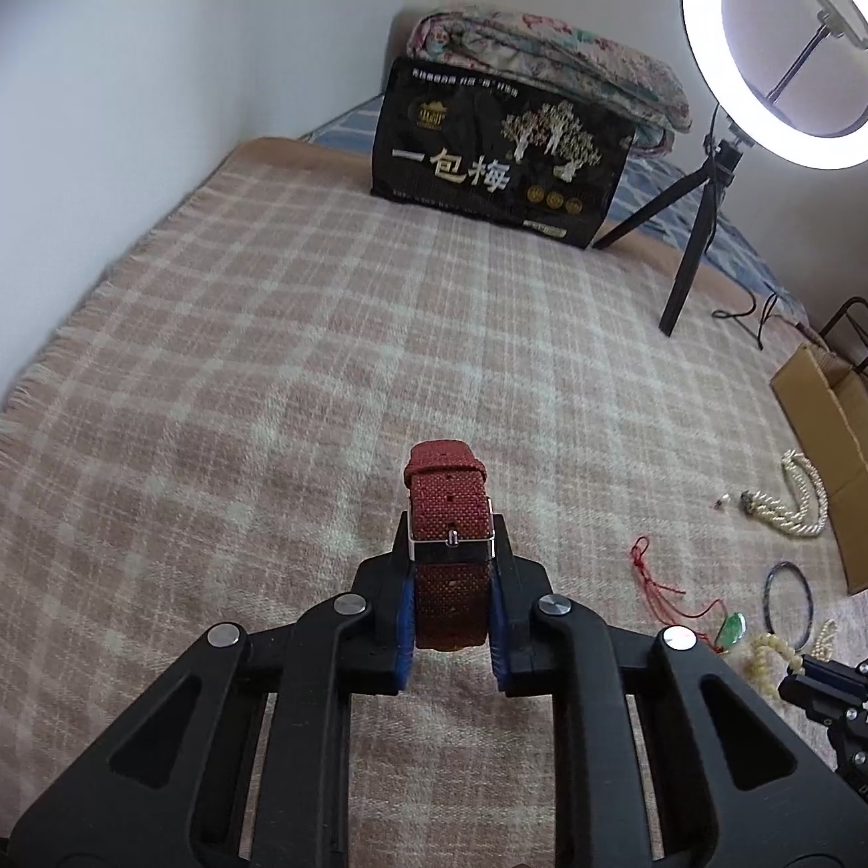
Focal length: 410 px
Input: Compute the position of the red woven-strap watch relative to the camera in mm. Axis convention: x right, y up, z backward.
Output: [0, -23, -93]
